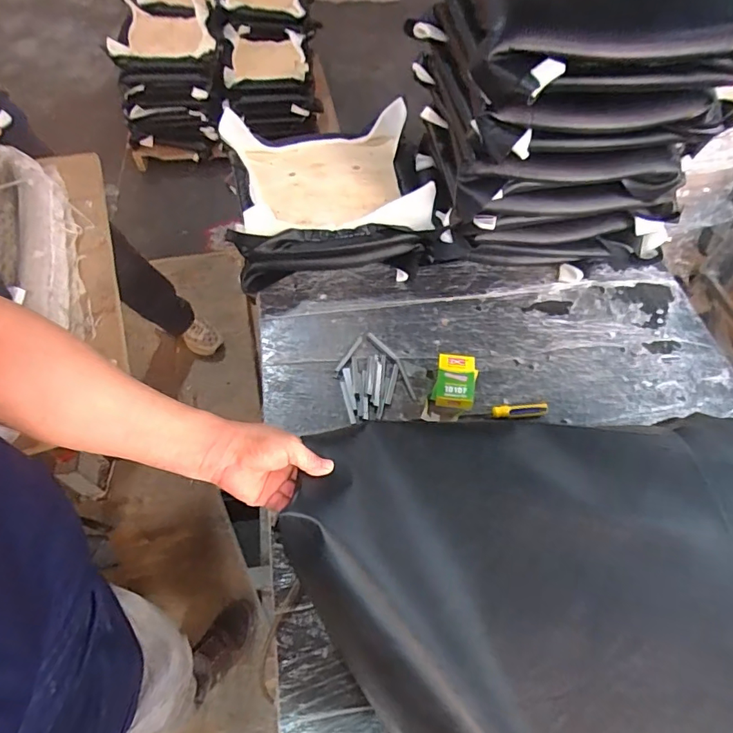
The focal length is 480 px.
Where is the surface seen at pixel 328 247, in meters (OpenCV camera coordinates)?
(-0.092, -0.288, 1.154)

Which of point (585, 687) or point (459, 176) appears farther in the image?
point (459, 176)

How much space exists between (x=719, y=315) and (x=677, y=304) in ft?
3.694

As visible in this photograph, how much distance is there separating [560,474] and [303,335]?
2.193 feet

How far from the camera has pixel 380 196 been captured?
1.224m

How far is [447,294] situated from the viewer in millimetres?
1202

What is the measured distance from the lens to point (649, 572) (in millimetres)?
582

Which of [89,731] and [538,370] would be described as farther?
[538,370]

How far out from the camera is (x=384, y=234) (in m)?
1.160

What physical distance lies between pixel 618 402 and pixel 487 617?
2.264 feet

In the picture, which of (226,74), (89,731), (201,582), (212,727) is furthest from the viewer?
(226,74)

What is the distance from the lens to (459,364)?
100.8 centimetres

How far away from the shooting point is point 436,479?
0.623m

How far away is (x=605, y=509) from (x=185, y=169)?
102.29 inches

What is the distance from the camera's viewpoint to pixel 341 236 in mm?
1143

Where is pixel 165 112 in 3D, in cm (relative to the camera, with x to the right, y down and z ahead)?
(-99.8, -126.3, 238.1)

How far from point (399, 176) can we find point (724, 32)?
0.737 meters

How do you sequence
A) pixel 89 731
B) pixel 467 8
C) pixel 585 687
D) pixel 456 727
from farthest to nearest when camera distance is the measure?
pixel 467 8, pixel 585 687, pixel 456 727, pixel 89 731

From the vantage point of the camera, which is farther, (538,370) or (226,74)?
(226,74)

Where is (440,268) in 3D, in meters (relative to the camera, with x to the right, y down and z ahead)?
(0.192, -0.255, 1.245)

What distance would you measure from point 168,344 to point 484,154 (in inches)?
48.42

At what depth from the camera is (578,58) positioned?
770mm

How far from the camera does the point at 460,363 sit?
1.009m
